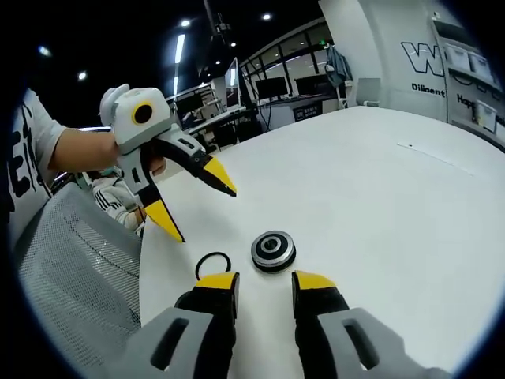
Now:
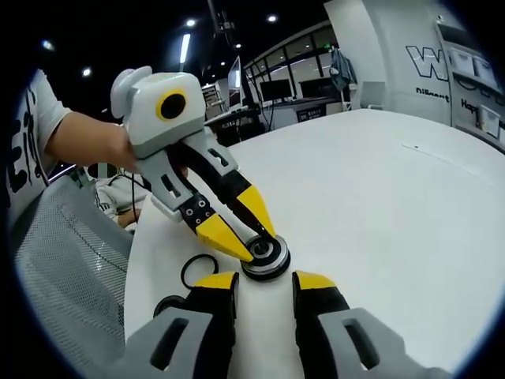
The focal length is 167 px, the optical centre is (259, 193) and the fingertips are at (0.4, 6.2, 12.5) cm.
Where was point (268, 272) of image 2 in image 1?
[276, 265]
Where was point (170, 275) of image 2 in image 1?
[184, 273]
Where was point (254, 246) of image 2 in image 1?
[264, 242]
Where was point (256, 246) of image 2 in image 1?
[265, 242]
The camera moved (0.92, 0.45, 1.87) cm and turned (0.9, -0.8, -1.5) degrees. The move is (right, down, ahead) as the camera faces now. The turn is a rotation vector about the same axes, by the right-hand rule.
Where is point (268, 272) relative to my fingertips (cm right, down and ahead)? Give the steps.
Same point in image 1: (276, 265)
Lens distortion: small
With the camera's turn undone = (276, 265) rotated by (-0.9, 0.8, 1.5) degrees = (277, 269)
Disparity in x = 277 − 268 = 9 px, too small to triangulate
Estimated depth ≈ 11.8 cm
Right of the camera ≈ 0.7 cm
Down from the camera ≈ 6.0 cm
From the fingertips = (right, down, depth) − fingertips = (0.7, 6.0, 11.8) − (0.4, 6.2, 12.5) = (0.3, -0.2, -0.7) cm
If I closed now, would that point be between the fingertips? yes
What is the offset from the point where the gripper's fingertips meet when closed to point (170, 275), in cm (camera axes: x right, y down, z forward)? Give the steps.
Same point in image 1: (184, 273)
Lens distortion: too large to triangulate
Estimated depth ≈ 14.6 cm
Right of the camera ≈ -9.7 cm
Down from the camera ≈ 8.9 cm
From the fingertips = (right, down, depth) − fingertips = (-9.7, 8.9, 14.6) − (0.4, 6.2, 12.5) = (-10.1, 2.7, 2.1) cm
If I closed now, would that point be between the fingertips? no
